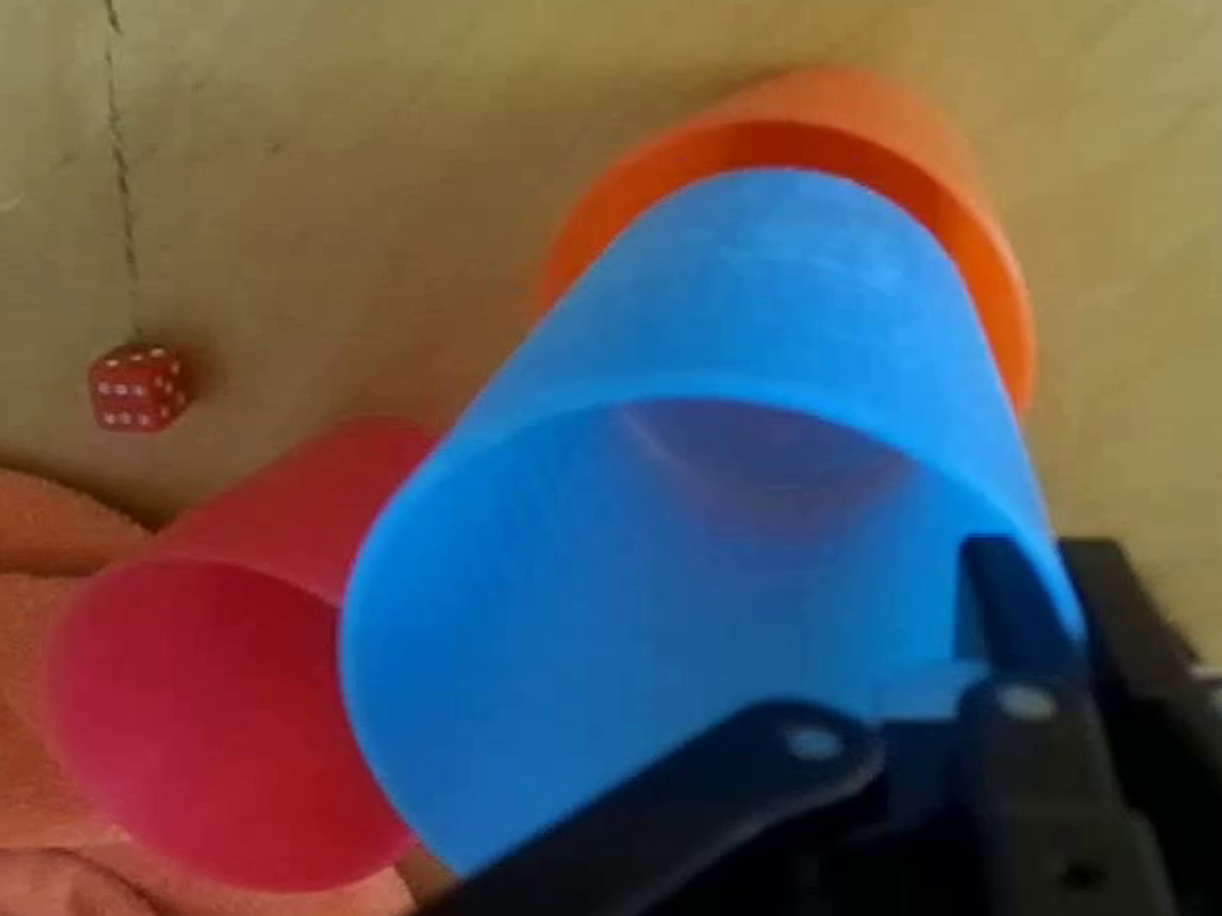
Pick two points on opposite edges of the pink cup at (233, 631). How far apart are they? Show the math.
Physical size ≈ 7.7 cm
Opposite edges: (220, 876), (241, 484)
Apparent size = √((241 − 220)² + (876 − 484)²) = 393 px
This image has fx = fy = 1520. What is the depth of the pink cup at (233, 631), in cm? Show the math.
Distance = focal length × physical size ÷ apparent size = 1520 × 7.7 ÷ 393 = 29.8 cm
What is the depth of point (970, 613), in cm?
15.4
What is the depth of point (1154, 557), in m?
0.332
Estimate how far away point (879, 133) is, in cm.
23.3
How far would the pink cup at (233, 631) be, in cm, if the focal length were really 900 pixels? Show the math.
Distance = focal length × physical size ÷ apparent size = 900 × 7.7 ÷ 393 = 17.6 cm
